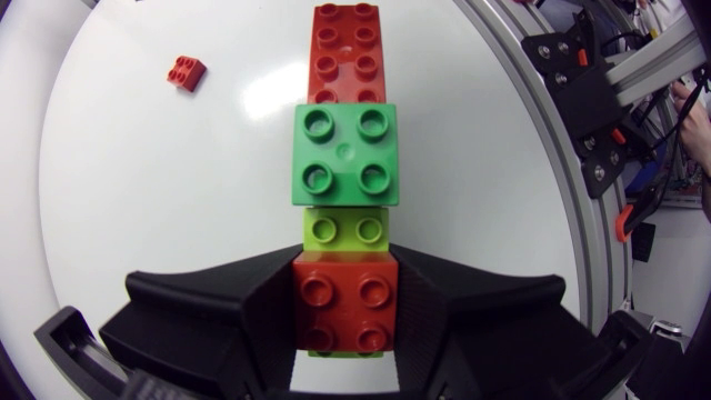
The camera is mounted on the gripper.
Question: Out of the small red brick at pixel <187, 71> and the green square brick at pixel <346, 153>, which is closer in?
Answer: the green square brick

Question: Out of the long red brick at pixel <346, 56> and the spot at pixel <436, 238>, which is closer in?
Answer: the long red brick at pixel <346, 56>

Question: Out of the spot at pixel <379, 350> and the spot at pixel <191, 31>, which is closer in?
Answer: the spot at pixel <379, 350>

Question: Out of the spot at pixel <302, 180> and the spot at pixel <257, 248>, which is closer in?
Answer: the spot at pixel <302, 180>

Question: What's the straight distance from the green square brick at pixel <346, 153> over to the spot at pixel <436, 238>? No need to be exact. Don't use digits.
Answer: fourteen centimetres

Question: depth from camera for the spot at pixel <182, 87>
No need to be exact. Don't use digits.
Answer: twenty centimetres

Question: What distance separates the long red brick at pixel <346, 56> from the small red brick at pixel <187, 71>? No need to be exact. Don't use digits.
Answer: nineteen centimetres

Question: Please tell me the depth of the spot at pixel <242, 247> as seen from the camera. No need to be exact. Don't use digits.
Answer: nineteen centimetres

